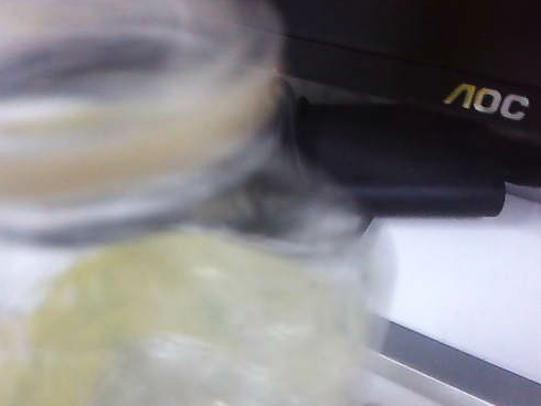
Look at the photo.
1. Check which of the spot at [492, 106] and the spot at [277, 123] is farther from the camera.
spot at [277, 123]
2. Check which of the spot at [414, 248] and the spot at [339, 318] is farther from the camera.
spot at [414, 248]
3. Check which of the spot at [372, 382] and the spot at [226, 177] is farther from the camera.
spot at [226, 177]
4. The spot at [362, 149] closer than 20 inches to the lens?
Yes.
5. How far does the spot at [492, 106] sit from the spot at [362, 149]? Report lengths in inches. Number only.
3
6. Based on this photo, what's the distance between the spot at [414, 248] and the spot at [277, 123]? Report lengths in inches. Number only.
3
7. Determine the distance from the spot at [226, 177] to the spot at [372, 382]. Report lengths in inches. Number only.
4
